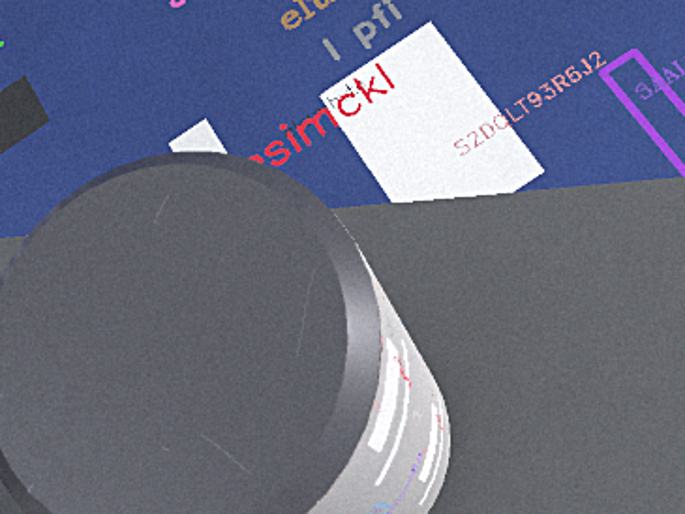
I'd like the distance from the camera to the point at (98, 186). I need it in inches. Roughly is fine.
6 inches
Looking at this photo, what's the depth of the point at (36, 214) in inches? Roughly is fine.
11 inches
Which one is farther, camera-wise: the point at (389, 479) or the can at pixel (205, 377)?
the point at (389, 479)
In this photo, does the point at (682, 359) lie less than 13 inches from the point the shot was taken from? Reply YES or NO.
YES
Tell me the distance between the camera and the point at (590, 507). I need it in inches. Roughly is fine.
9 inches
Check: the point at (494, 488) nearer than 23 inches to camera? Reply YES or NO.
YES
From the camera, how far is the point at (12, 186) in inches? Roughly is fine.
12 inches
